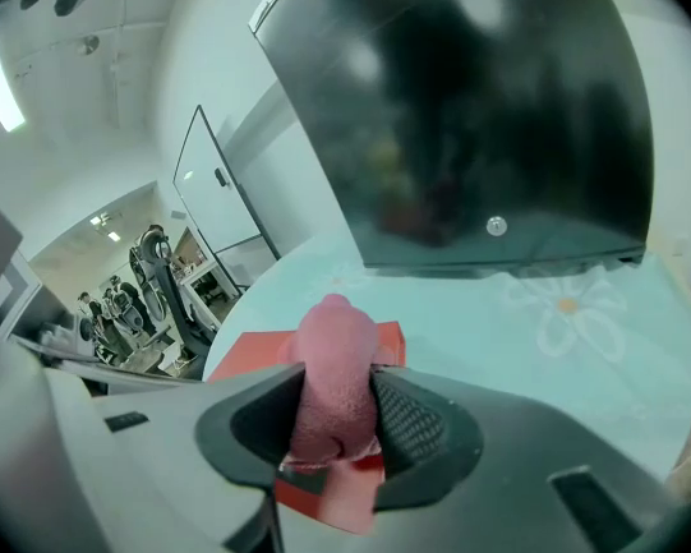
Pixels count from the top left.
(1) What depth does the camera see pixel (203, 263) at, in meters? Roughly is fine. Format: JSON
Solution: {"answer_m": 2.14}
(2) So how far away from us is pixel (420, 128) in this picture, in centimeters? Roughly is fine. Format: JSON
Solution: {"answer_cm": 16}
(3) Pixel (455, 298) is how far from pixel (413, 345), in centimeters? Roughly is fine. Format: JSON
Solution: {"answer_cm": 8}
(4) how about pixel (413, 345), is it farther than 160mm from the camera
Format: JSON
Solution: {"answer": true}
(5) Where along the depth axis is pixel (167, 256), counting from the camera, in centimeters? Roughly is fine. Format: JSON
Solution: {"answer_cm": 83}
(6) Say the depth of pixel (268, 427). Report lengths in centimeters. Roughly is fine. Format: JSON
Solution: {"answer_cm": 7}
